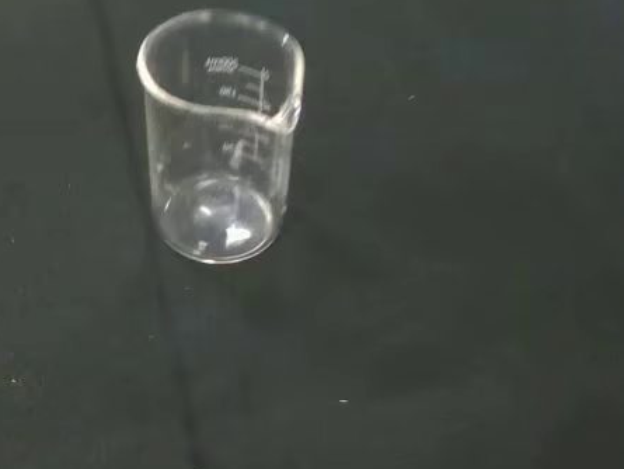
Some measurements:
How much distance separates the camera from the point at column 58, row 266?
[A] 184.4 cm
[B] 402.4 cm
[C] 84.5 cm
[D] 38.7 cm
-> [D]
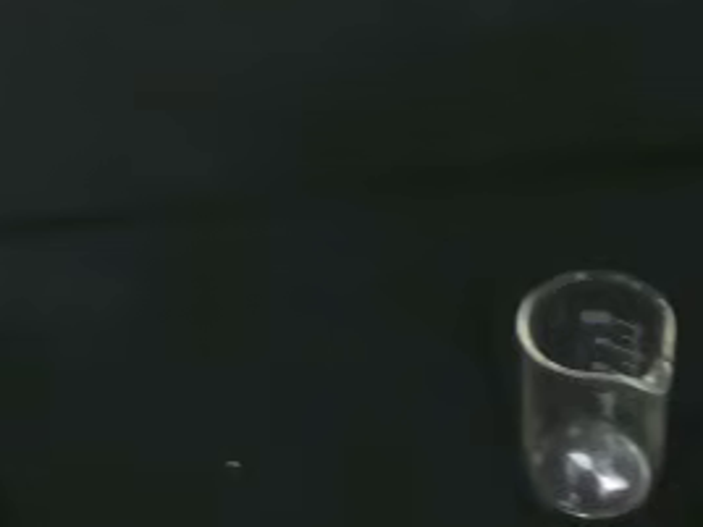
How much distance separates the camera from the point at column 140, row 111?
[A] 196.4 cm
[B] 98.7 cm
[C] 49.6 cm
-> [B]
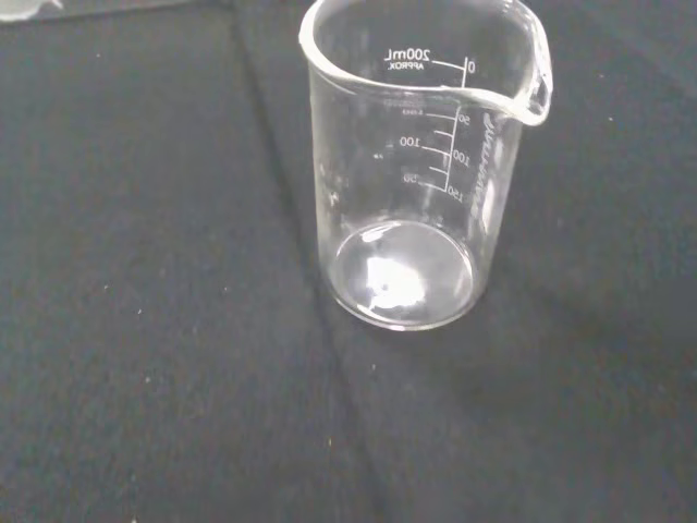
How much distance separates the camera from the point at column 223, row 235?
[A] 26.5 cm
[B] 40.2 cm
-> [A]
